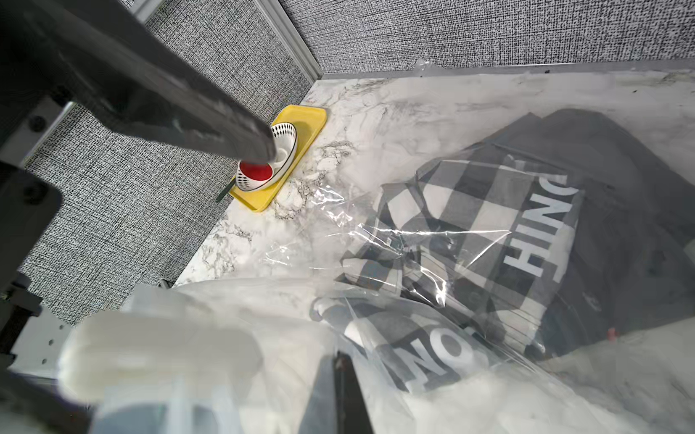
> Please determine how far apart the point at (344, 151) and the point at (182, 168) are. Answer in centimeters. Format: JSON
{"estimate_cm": 45.3}
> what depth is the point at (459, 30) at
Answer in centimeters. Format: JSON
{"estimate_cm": 54.5}
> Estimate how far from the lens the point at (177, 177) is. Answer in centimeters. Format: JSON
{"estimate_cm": 74.8}
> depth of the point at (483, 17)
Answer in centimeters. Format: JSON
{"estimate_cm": 50.2}
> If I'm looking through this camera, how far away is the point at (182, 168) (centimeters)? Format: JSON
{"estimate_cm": 74.9}
